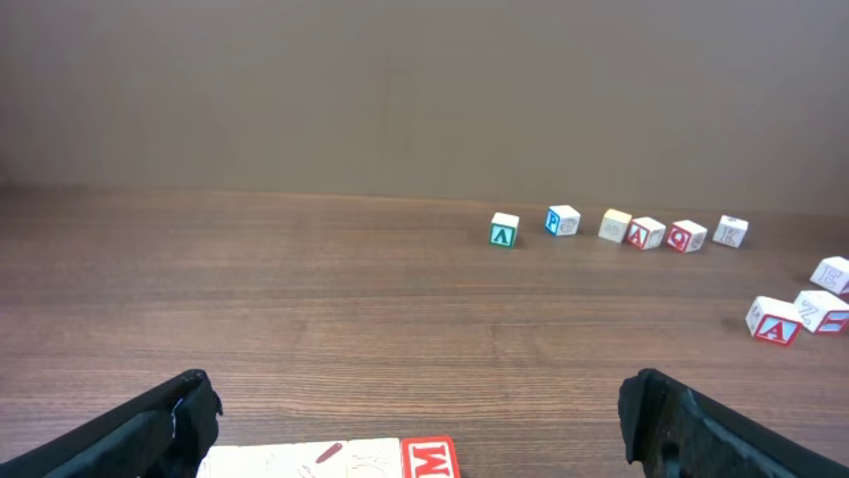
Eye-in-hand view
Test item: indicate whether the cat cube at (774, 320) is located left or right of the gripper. right
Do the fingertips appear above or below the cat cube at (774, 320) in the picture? below
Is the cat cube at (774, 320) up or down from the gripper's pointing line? down
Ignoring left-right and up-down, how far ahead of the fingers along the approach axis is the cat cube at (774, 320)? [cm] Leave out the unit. 24.1
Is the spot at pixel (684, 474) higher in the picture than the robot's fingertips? no
